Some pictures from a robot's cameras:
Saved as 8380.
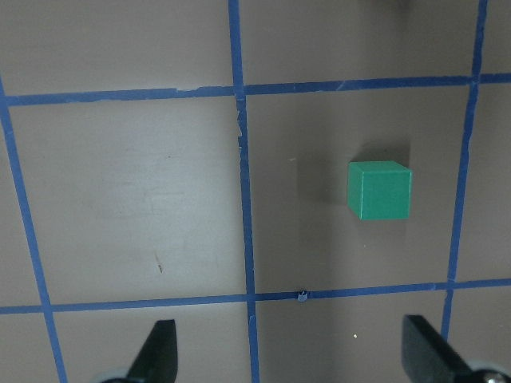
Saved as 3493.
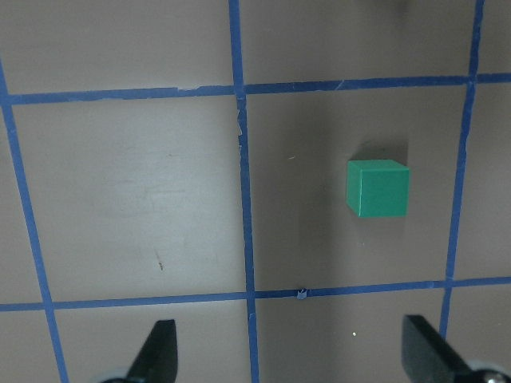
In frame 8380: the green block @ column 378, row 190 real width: 0.064 m
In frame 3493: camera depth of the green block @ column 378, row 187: 0.371 m
